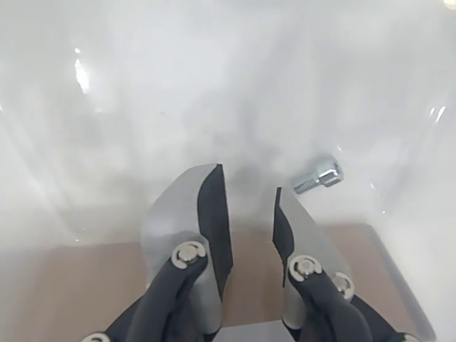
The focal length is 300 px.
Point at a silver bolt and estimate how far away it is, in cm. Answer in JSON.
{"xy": [318, 175], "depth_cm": 13.4}
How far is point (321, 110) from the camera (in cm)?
11.5
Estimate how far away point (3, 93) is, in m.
0.093
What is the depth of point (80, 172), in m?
0.117
